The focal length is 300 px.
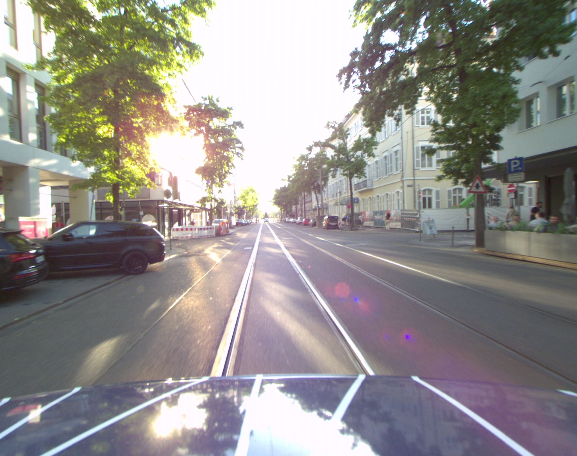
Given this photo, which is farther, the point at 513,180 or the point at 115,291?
the point at 513,180

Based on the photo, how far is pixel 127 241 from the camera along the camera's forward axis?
9.05 meters

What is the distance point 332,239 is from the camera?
2269 cm

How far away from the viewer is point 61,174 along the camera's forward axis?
12.7 m

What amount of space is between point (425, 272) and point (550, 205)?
10964 millimetres

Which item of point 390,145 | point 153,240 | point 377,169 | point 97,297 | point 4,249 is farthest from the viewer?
point 377,169

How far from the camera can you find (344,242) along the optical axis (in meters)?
19.3

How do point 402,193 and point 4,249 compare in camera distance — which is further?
point 402,193

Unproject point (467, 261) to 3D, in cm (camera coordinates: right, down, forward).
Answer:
(619, 118, 1131)

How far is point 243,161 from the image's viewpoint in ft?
94.3

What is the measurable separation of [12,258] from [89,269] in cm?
284

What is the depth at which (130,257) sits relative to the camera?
912 centimetres

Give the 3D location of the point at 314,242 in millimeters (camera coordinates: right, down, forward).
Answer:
(1600, 960, 19843)

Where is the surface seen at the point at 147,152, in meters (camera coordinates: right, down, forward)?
(-5.51, -2.91, 11.21)

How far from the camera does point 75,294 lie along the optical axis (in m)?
7.30

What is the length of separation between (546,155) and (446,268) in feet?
33.6

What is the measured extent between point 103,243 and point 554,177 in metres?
19.3

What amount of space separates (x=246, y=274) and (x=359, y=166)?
23720 millimetres

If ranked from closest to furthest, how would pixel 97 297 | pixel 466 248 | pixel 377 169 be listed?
pixel 97 297, pixel 466 248, pixel 377 169

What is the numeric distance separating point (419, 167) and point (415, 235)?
346 inches

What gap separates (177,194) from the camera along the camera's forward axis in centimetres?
3122

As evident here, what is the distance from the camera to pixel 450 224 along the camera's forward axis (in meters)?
25.6
